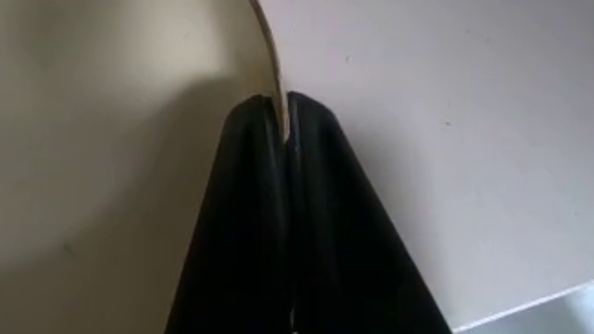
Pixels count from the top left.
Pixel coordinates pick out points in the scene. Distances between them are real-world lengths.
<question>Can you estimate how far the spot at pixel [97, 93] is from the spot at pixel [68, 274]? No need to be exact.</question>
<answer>53 millimetres</answer>
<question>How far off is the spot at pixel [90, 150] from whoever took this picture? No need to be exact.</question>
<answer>172 millimetres</answer>
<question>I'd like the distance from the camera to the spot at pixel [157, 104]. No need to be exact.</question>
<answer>168 millimetres</answer>
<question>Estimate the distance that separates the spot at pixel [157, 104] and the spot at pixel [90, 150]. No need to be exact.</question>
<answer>25 millimetres</answer>
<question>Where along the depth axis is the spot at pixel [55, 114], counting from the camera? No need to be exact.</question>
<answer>171 millimetres</answer>
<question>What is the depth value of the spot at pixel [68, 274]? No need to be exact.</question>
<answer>170 millimetres</answer>
